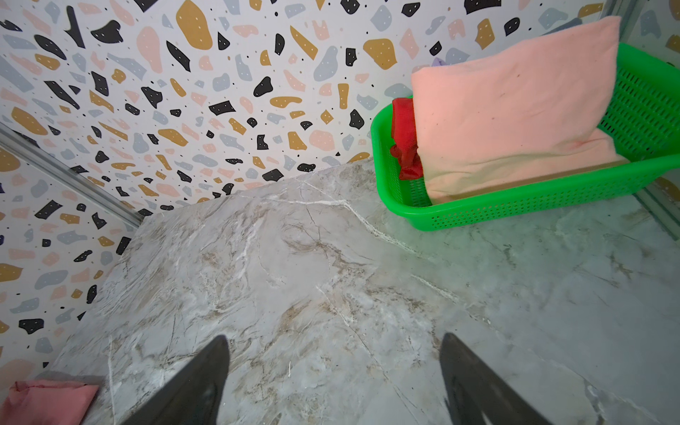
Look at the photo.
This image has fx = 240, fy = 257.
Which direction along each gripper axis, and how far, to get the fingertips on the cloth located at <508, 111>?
Right 22.0 centimeters, up 5.6 centimeters, forward 25.3 centimeters

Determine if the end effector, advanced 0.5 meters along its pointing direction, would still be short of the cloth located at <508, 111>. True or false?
False

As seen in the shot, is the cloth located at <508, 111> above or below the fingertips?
Above

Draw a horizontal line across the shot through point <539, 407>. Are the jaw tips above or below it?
Above

